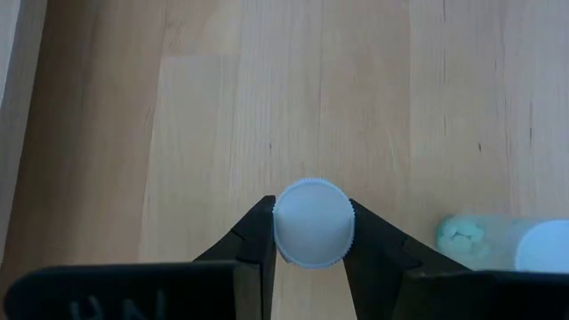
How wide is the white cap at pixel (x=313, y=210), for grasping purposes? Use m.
0.023 m
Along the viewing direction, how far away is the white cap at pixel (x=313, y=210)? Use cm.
8.7 cm
